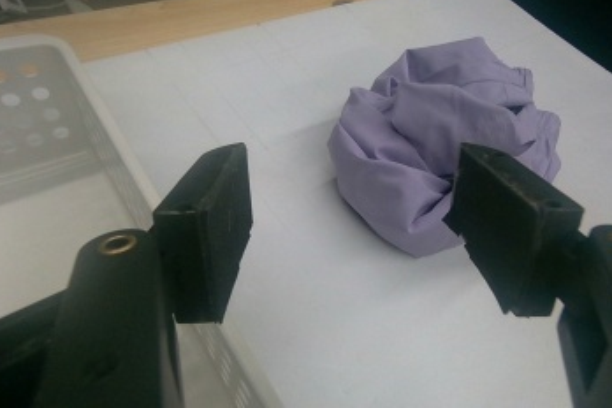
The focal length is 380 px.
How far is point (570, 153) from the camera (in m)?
0.397
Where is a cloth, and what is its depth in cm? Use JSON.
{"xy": [435, 145], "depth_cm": 24.5}
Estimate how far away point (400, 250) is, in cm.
28.4
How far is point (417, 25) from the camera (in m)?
0.479
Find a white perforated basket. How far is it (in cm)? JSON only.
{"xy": [20, 125], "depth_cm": 23.2}
